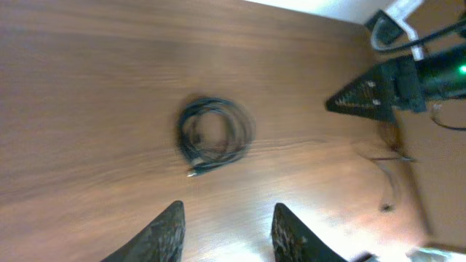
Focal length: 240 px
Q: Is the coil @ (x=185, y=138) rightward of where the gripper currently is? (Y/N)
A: N
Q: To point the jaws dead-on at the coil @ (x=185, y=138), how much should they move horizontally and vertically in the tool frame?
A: left: 3.8 in / down: 5.8 in
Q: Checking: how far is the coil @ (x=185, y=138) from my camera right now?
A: 18.5 in
